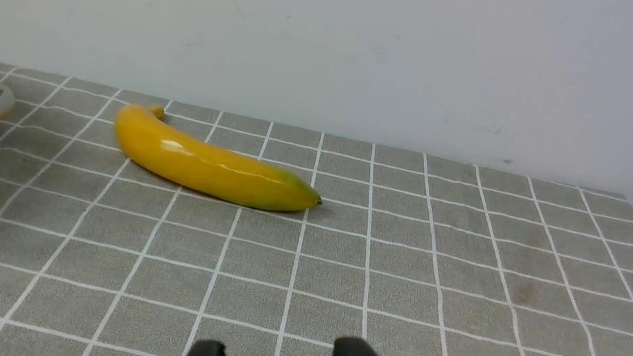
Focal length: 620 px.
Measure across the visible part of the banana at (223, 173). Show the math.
Actual size ≈ 16.8 cm
Edges: (115, 119), (297, 210)
Apparent size = √((297 − 115)² + (210 − 119)²) = 203 px
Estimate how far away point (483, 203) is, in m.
0.536
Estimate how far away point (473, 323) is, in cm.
39.7
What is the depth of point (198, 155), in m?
0.465
